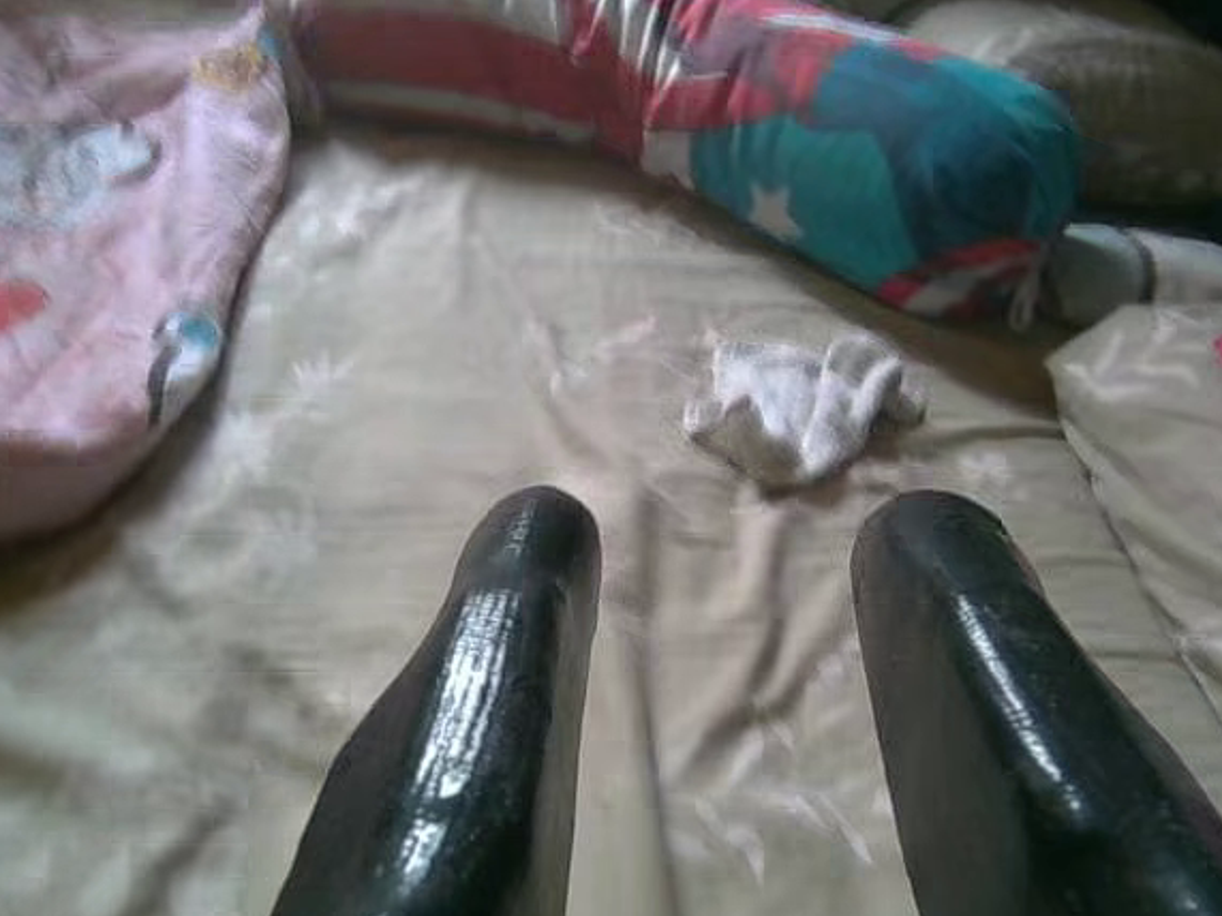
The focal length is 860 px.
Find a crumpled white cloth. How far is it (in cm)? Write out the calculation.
Pixel: (807, 405)
Edges: (682, 417), (922, 405)
Apparent size = √((922 - 682)² + (417 - 405)²) = 240 px
Actual size ≈ 19.2 cm
Depth = focal length × actual size / apparent size = 860 × 19.2 / 240 = 68.8 cm
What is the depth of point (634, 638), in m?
0.494
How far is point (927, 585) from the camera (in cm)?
8.1
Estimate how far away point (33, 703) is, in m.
0.424
